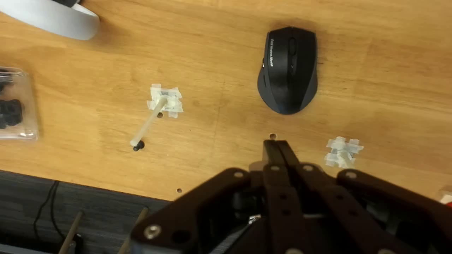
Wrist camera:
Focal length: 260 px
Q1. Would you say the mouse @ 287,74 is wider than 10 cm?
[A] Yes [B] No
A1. [B]

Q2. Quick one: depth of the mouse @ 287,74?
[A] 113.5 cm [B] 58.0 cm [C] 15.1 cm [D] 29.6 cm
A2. [D]

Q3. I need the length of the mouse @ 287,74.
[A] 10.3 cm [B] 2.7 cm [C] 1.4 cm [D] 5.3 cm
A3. [A]

